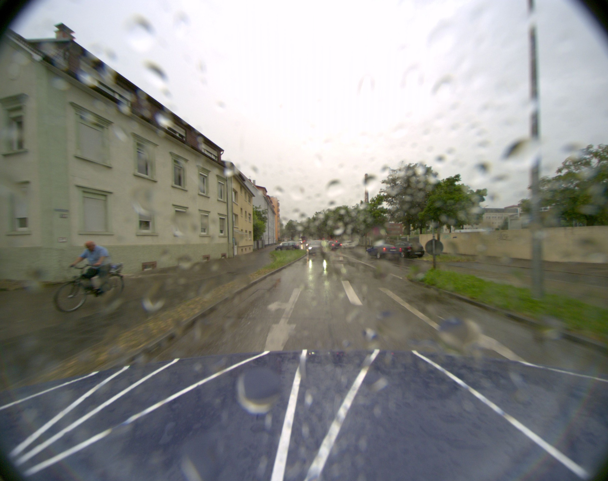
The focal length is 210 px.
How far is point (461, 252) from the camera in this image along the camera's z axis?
60.0 feet

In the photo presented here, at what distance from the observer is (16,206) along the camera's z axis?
9167 millimetres

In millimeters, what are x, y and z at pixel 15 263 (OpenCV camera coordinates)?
(-12256, 856, 9018)

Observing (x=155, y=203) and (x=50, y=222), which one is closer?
(x=50, y=222)

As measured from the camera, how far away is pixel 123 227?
37.4 ft

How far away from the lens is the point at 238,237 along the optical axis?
24021 mm

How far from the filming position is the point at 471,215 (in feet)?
134

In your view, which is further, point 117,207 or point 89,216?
point 117,207

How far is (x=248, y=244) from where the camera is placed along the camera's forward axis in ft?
97.5

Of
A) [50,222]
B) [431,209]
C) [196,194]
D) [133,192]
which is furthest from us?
[196,194]

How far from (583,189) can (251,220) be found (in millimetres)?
31779

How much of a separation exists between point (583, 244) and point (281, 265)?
52.5 feet

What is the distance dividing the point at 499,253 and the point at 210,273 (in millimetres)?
19093

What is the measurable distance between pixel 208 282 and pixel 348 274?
6289 millimetres

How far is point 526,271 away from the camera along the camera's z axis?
1026 cm

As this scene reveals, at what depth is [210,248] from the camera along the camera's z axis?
18464 millimetres

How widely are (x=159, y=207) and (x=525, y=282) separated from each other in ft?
76.8

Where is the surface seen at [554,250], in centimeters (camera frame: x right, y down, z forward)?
(1374, 40, 1179)

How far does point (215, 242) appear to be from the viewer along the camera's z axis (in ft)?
62.8

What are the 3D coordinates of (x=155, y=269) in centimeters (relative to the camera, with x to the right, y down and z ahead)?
(-923, 160, 1317)

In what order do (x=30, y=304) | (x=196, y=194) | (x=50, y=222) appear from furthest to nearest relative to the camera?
(x=196, y=194)
(x=50, y=222)
(x=30, y=304)

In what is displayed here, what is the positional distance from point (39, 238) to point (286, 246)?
27233 mm
